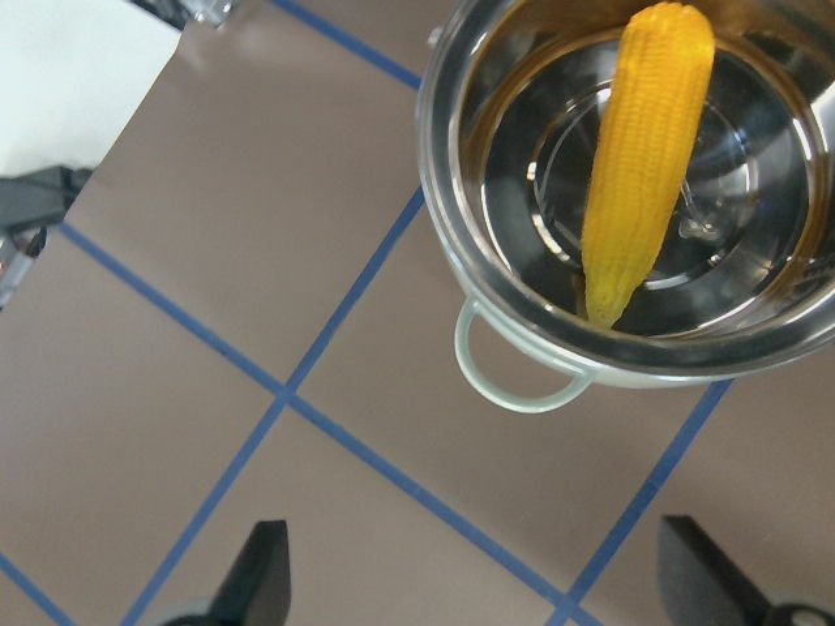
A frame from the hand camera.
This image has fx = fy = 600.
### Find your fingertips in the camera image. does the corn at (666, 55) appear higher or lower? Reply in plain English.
The corn at (666, 55) is higher in the camera image.

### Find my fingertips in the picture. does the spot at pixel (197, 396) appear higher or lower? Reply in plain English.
In the picture, the spot at pixel (197, 396) appears higher than the fingertips.

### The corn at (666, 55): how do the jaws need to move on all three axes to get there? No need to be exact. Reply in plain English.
Should be 12 cm right, 18 cm up and 17 cm forward.

